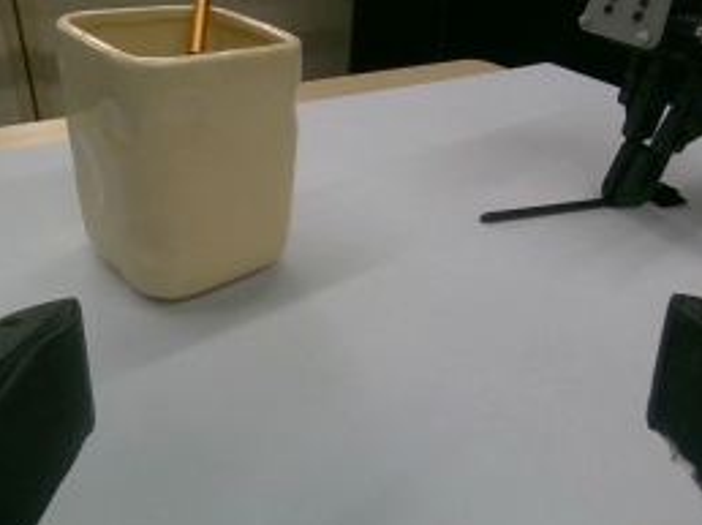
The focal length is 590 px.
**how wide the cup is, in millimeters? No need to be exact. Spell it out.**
ninety-nine millimetres

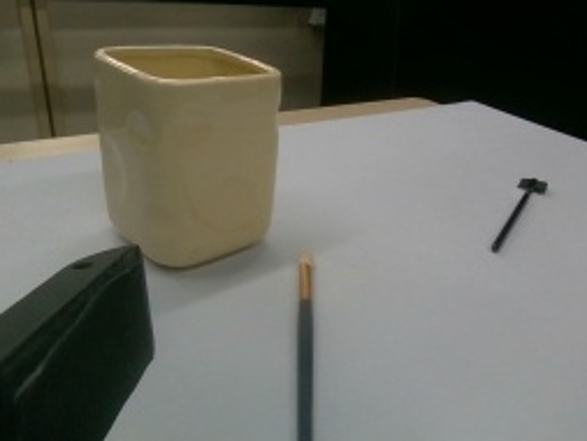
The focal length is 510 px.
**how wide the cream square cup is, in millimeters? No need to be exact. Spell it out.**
one hundred millimetres

